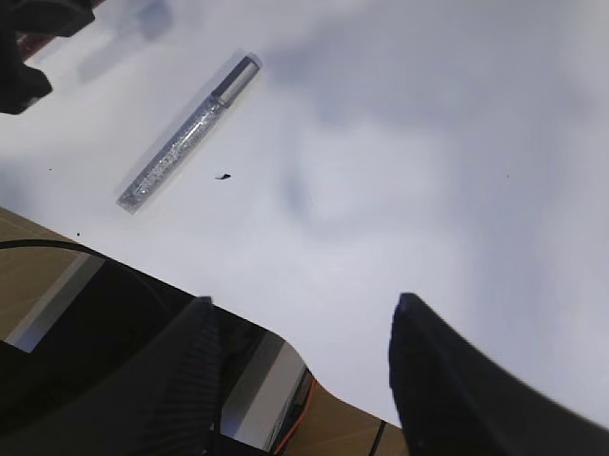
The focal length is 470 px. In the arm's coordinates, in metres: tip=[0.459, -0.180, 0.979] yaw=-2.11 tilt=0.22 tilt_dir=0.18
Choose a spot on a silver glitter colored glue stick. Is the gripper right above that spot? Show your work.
Silver glitter colored glue stick: pixel (206, 116)
Spot straight below the gripper: (339, 175)
Gap right in the picture ≈ -0.084 m
Gap up in the picture ≈ 0.037 m
Picture right, in the arm's axes = (cos(yaw), sin(yaw)) = (cos(-2.11), sin(-2.11)) = (-0.513, -0.858)
Picture up, in the arm's axes = (-sin(yaw), cos(yaw)) = (0.858, -0.513)
Move = gap right × picture right + gap up × picture up = -0.084 × (-0.513, -0.858) + 0.037 × (0.858, -0.513) = (0.075, 0.053) m
New position = tip + move = (0.459, -0.180) + (0.075, 0.053) = (0.534, -0.127) m
Length of the move = √(0.075² + 0.053²) = 0.092 m
Lined up (within 0.02 m)? 0.092 ≥ 0.02, so no
